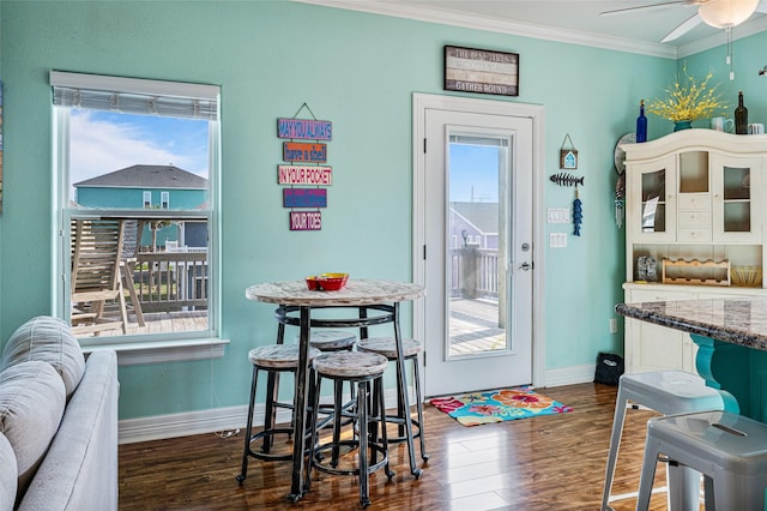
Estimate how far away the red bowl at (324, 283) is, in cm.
252.7
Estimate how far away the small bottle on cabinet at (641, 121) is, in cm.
418.0
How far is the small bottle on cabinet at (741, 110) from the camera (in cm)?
385.2
